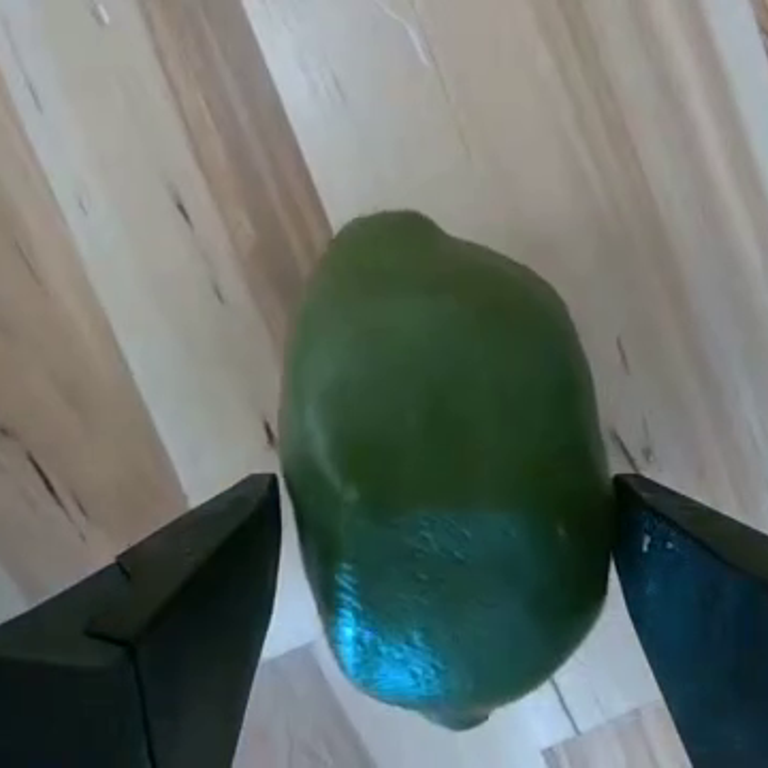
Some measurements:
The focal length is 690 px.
[request] Could you estimate how far the dark green fruit located at (x=438, y=406) is from the fingertips of the gripper? (Unit: meters) Reply in plain English.
[reply] Around 0.026 m to the dark green fruit located at (x=438, y=406).
